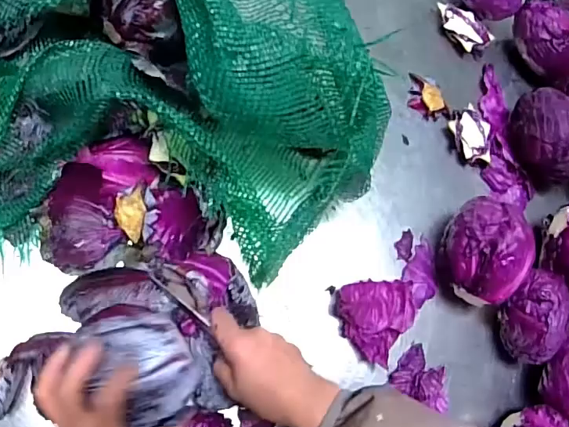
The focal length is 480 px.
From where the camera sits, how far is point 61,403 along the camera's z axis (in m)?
0.294

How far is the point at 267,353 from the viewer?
384 millimetres

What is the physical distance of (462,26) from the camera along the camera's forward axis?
595 mm

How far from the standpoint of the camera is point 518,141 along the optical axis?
559mm

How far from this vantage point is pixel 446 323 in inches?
19.84

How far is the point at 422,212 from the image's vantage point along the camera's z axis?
53.2 centimetres

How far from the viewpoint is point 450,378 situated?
19.61 inches

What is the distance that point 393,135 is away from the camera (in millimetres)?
546
